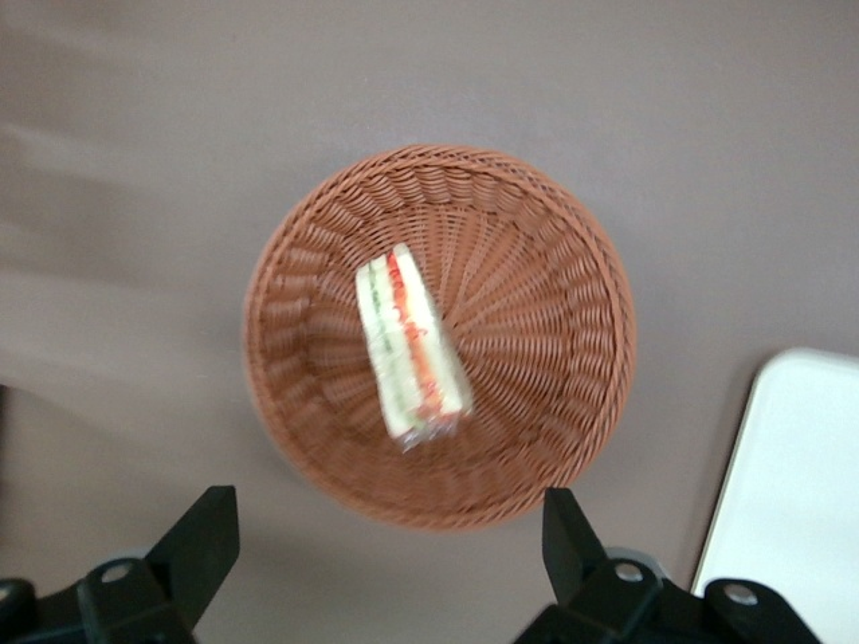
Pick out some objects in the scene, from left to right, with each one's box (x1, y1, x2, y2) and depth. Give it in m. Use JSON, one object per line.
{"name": "brown wicker basket", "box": [246, 145, 635, 529], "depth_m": 0.419}
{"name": "wrapped sandwich", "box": [356, 244, 472, 451], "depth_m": 0.324}
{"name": "white rectangular tray", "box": [693, 349, 859, 644], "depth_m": 0.452}

